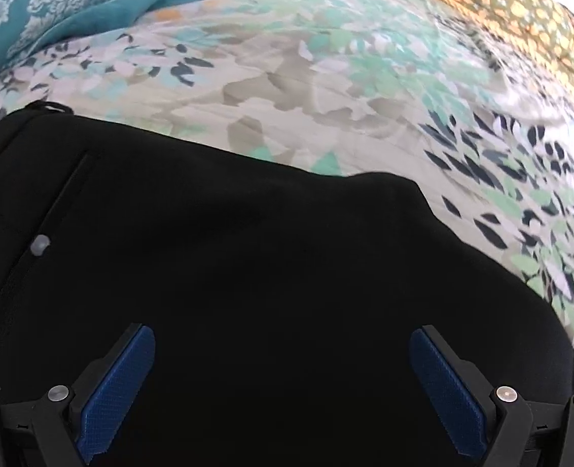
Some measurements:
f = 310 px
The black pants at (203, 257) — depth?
Depth: 15.0 cm.
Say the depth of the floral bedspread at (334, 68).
30.0 cm, roughly.
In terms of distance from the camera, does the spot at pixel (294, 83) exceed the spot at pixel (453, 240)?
Yes
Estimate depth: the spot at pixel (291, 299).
The camera is 14.8 cm from the spot at pixel (291, 299).
